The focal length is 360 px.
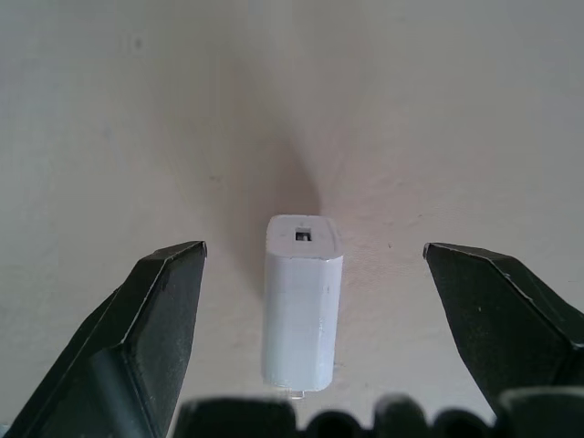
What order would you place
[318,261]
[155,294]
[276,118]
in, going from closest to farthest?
[155,294] → [318,261] → [276,118]

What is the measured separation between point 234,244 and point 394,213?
0.07 m

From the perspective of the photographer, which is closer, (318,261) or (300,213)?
(318,261)

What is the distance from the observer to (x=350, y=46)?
124 mm

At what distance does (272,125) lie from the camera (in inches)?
5.18

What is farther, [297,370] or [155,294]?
[297,370]

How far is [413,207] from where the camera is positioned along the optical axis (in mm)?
142

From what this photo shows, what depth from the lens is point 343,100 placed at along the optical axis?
0.425ft

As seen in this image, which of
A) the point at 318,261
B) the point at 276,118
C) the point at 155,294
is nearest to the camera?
the point at 155,294

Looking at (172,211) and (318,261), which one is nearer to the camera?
(318,261)

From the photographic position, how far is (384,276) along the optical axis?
147mm

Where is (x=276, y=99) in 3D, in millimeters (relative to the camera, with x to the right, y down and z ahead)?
(-4, -43, 129)

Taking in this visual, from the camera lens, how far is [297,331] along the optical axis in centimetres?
11.1

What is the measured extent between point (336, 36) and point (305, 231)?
0.07 metres

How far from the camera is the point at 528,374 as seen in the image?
0.216 ft

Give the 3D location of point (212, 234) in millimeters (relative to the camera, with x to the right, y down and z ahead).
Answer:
(-30, 6, 144)

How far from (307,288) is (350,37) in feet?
0.28

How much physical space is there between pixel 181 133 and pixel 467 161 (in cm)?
10.9

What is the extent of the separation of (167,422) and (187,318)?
2.3 centimetres

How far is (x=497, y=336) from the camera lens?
0.240ft

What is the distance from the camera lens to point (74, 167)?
0.14 m

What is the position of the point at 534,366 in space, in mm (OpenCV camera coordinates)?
(45, 27, 65)
